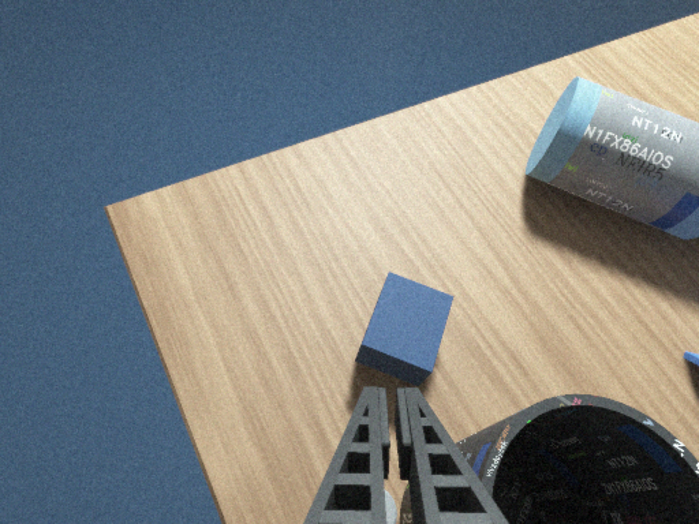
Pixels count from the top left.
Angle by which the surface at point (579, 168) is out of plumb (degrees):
10
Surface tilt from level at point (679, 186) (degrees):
59
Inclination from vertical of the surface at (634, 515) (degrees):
1
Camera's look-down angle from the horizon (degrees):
61
